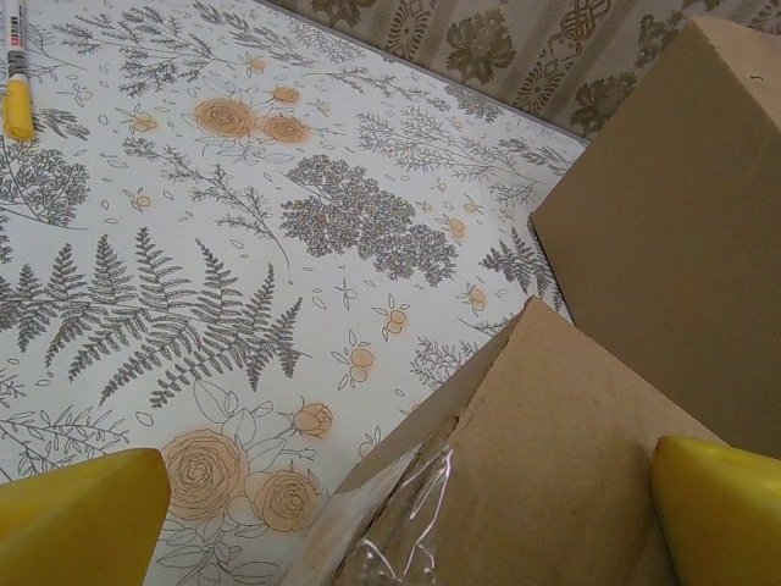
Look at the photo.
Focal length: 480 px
Q: To get the pen @ (20,119) over to the box @ (660,226), would it have to go right or left in the image?
A. right B. left
A: A. right
Q: Compared to the box @ (660,226), which way vertically is the pen @ (20,119) in the image, down or up?
A. up B. down
A: A. up
Q: Is a 160 mm forward movement of the gripper going to overshoot the pen @ (20,119) with the fingertips?
A. No B. Yes
A: A. No
